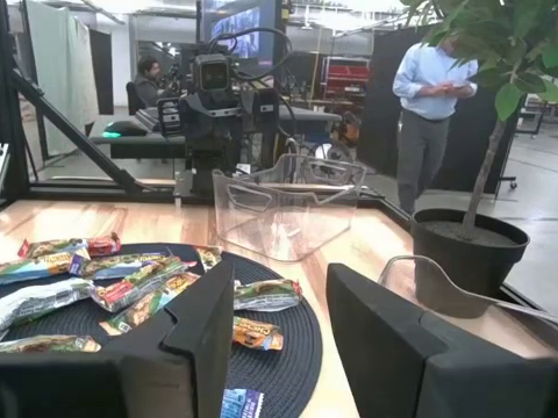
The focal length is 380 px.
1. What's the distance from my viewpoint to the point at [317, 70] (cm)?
~486.8 cm
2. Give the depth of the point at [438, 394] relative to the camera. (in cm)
~5.8 cm
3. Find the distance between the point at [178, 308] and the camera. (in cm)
~7.4 cm
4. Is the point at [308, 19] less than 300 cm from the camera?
No
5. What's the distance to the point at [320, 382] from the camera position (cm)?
~32.6 cm
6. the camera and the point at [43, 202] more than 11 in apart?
Yes
